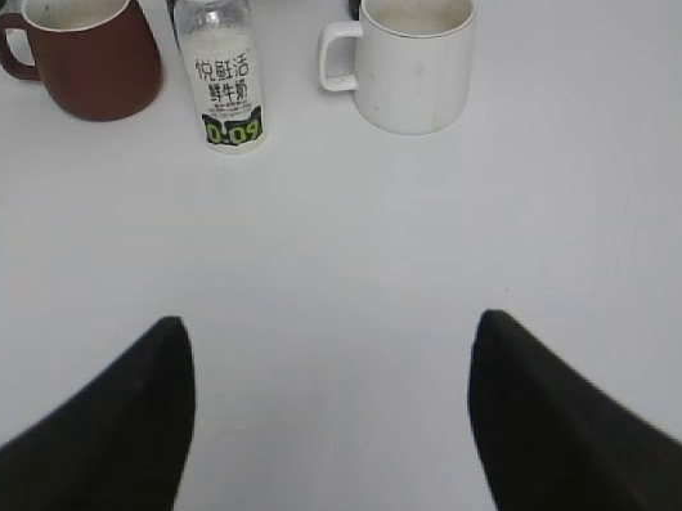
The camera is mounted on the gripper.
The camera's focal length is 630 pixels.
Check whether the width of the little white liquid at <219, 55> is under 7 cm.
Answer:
Yep.
